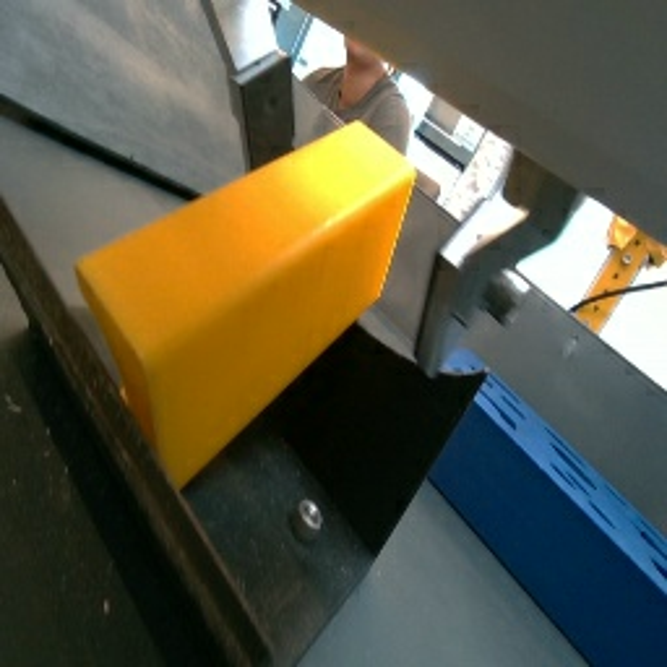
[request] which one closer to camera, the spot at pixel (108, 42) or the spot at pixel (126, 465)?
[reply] The spot at pixel (126, 465).
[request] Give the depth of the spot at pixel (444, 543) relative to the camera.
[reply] Approximately 8.6 inches.
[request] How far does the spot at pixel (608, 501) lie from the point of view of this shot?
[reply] Approximately 12.1 inches.
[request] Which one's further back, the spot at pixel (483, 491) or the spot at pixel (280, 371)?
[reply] The spot at pixel (483, 491).
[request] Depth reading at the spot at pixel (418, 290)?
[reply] Approximately 23.1 inches.
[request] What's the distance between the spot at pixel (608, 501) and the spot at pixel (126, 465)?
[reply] Approximately 13.8 inches.
